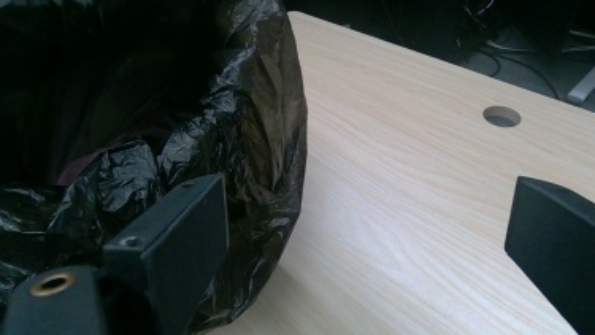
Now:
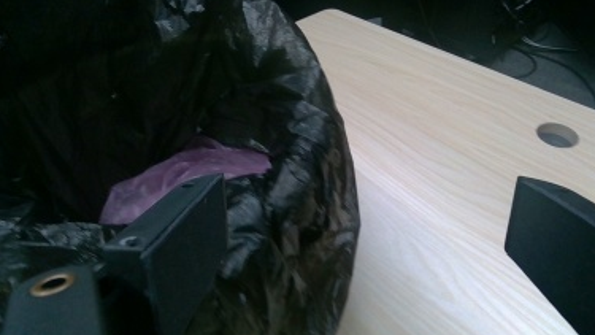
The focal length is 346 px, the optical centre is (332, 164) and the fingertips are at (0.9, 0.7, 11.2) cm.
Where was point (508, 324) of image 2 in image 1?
[451, 286]
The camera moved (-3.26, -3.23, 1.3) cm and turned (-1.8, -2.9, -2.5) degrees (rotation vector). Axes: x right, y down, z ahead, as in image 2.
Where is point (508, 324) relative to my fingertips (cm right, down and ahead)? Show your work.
Same point in image 1: (451, 286)
Lens distortion: small
Corrected for the turn = (451, 286) rotated by (1.8, 2.9, 2.5) degrees = (464, 282)
Shift in x = 464 − 508 = -44 px
Pixels from centre = 464 − 332 = 132 px
Depth = (focal length × move right − pixels from centre × move ahead) / shift = (346 × (-3.26) − 132 × 1.3) / (-44) = (-1127.96 − 171.6) / (-44) = -1299.56 / (-44) = 29.5 cm
Right of the camera ≈ 15.1 cm
Down from the camera ≈ 13.8 cm
From the fingertips = (right, down, depth) − fingertips = (15.1, 13.8, 29.5) − (0.9, 0.7, 11.2) = (14.2, 13.1, 18.3) cm
If I closed now, would that point be between the fingertips? no
